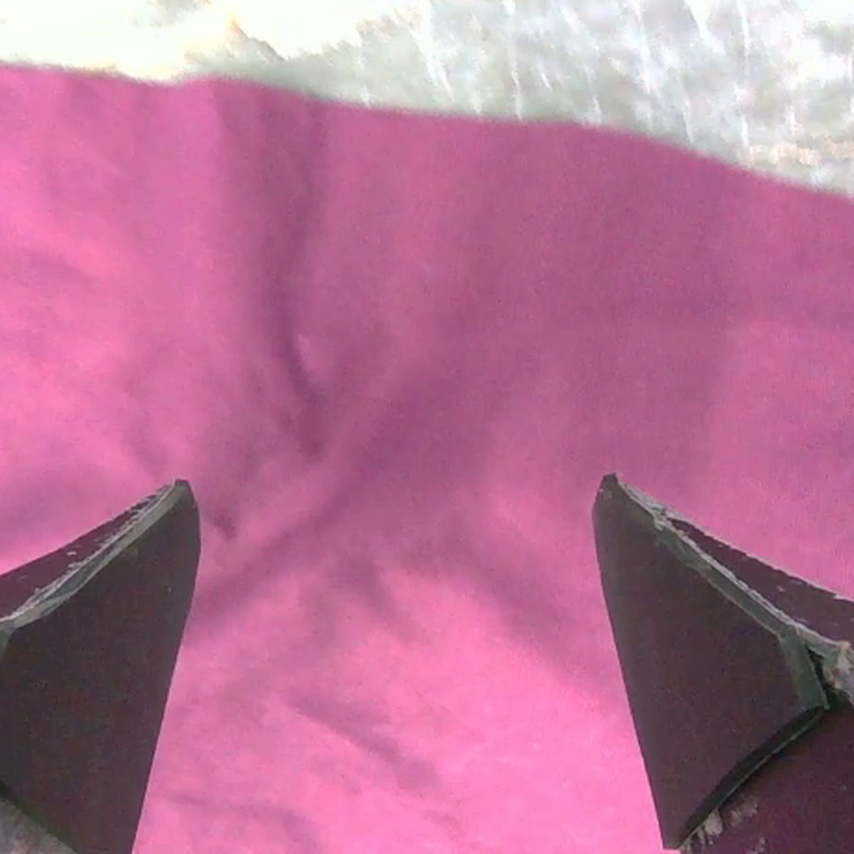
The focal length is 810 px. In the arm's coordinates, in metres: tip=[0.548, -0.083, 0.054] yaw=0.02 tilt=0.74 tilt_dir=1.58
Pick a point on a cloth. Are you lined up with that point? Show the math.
Cloth: at (15, 294)
Where the gripper would land if it went straight down: (394, 452)
Error right in the image ≈ -0.088 m
Error up in the image ≈ 0.038 m
Image right, in the arm's axes = (cos(yaw), sin(yaw)) = (cos(0.02), sin(0.02)) = (1.000, 0.020)
Image up, in the arm's axes = (-sin(yaw), cos(yaw)) = (-0.020, 1.000)
Move = error right · image right + error up · image up = -0.088 · (1.000, 0.020) + 0.038 · (-0.020, 1.000) = (-0.089, 0.036) m
Goal = tip + move = (0.548, -0.083) + (-0.089, 0.036) = (0.459, -0.047) m
Distance to move = √((-0.089)² + 0.036²) = 0.096 m
Lined up (within 0.02 m)? 0.096 ≥ 0.02, so no
